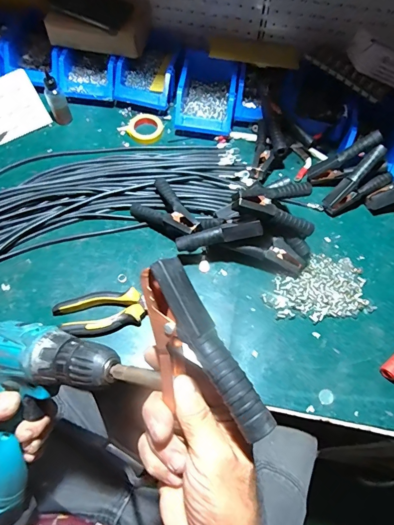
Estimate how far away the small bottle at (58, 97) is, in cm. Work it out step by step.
Opposite edges: (45, 70), (67, 124)
True size ≈ 11.7 cm
Apparent size = √((67 - 45)² + (124 - 70)²) = 58 px
Focal length ≈ 360 px
Distance from the camera = focal length × true size / apparent size = 360 × 11.7 / 58 = 72.6 cm
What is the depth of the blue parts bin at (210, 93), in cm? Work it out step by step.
Opposite edges: (205, 53), (194, 136)
True size ≈ 17.5 cm
Apparent size = √((205 - 194)² + (136 - 53)²) = 84 px
Distance from the camera = focal length × true size / apparent size = 360 × 17.5 / 84 = 75.0 cm
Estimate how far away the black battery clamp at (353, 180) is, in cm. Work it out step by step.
Opposite edges: (324, 211), (386, 149)
True size ≈ 16.2 cm
Apparent size = √((386 - 324)² + (211 - 149)²) = 88 px
Distance from the camera = focal length × true size / apparent size = 360 × 16.2 / 88 = 66.3 cm
